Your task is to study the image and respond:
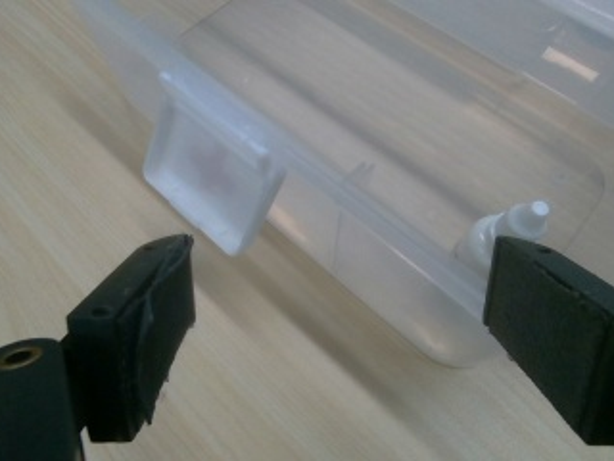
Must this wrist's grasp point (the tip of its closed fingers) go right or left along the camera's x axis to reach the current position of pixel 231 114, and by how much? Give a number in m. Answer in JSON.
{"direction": "left", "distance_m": 0.036}

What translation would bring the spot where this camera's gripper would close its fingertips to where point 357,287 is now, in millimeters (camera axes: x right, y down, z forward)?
(21, 23, 120)

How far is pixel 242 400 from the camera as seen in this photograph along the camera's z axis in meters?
0.212

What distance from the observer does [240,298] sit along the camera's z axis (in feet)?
0.770

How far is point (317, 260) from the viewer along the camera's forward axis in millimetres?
244

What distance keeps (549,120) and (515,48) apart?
0.217ft

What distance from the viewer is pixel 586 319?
71 millimetres

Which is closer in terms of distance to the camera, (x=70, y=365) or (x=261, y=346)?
(x=70, y=365)

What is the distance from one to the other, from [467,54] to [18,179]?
325 mm

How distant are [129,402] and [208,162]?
0.422ft

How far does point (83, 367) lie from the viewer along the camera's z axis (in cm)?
6.6

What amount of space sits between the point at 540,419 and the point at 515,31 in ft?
0.895

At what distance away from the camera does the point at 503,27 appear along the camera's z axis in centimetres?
32.0

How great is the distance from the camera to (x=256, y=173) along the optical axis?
0.164 meters

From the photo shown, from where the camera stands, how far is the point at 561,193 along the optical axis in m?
0.264

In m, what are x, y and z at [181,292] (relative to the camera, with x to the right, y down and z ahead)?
(-0.027, 0.013, 0.088)

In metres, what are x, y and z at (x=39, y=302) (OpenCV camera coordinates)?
(-0.152, 0.041, 0.232)

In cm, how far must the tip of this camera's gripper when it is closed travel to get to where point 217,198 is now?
9.0

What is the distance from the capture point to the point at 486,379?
0.713 feet

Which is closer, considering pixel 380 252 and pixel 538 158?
pixel 380 252

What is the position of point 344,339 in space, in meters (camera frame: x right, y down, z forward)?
(0.020, 0.059, 0.226)

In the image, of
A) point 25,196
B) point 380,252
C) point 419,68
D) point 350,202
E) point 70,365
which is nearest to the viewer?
point 70,365

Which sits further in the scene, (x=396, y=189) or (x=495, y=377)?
(x=396, y=189)

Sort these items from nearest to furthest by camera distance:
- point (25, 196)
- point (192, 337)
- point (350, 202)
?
point (350, 202) → point (192, 337) → point (25, 196)

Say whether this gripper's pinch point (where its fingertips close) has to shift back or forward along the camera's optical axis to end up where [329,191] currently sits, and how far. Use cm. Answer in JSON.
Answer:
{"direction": "forward", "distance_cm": 4.5}

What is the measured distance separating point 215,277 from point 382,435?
0.121 m
